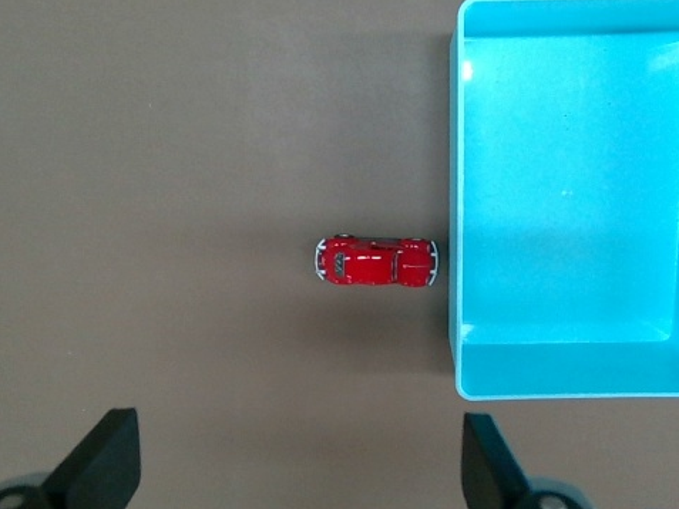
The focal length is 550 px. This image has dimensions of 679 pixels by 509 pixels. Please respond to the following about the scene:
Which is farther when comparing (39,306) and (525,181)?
(39,306)

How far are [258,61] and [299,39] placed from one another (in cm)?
4.4

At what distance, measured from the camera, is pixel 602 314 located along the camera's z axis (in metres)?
0.542

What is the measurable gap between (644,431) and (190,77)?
1.882ft

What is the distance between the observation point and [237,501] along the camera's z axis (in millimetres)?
601

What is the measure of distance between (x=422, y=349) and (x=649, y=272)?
0.765 ft

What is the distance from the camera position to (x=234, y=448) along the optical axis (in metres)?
0.589

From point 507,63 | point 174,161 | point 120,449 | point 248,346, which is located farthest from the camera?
point 248,346

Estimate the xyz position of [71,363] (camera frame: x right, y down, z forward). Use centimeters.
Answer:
(-27.9, 11.3, 57.8)

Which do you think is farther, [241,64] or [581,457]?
[581,457]

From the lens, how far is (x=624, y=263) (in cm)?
53.1

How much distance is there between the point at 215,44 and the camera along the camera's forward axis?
508 mm

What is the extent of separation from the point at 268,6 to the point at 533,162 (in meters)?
0.288

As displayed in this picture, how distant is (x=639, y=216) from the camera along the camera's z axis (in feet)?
1.709

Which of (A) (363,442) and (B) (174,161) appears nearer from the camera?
(B) (174,161)

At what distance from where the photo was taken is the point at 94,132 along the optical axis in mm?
529

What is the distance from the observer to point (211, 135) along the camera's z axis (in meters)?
0.525

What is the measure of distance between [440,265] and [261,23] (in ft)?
0.940

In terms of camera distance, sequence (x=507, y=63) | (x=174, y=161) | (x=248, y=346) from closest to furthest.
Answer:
(x=507, y=63) → (x=174, y=161) → (x=248, y=346)

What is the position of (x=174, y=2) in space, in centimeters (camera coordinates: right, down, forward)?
(-15.5, -23.6, 50.2)

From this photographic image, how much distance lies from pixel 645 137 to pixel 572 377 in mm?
234

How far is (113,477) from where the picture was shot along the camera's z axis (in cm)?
13.6

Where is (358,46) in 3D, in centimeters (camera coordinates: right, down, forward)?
(1.7, -19.4, 50.3)
